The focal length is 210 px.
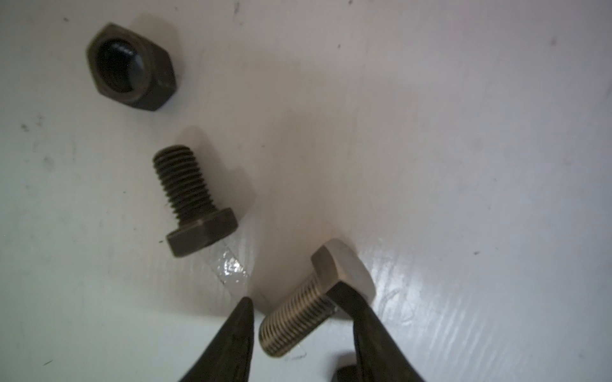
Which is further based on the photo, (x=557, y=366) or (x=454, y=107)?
(x=557, y=366)

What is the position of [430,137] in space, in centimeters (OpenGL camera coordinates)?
(4.6, 1.8, -7.9)

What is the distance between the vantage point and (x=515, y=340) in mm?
97

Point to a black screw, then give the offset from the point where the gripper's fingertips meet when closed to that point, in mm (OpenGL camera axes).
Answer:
[192, 201], offset (-38, 47, 22)

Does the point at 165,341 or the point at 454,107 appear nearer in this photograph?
the point at 454,107

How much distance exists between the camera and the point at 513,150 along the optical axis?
0.08 m

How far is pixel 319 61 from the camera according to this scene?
0.246ft

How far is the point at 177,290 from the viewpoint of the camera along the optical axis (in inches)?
3.78

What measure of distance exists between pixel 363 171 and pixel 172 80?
0.248 ft

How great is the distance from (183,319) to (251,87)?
0.10 meters

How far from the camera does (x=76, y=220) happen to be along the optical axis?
0.09 meters

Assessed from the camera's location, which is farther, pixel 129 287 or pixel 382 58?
pixel 129 287

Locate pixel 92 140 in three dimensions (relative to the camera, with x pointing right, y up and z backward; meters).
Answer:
(-0.082, 0.018, -0.082)

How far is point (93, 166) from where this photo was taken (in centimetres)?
8.4

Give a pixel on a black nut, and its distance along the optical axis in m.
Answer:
(131, 66), 0.076 m

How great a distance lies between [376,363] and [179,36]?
0.393 feet

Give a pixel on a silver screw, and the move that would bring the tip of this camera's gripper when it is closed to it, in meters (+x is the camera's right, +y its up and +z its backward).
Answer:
(308,307), offset (0.002, 0.009, 0.012)

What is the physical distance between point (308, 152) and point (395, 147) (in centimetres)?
3.3

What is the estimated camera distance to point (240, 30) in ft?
0.24

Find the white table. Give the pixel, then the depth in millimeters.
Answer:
(463, 132), 78 millimeters

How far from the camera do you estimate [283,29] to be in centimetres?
7.3
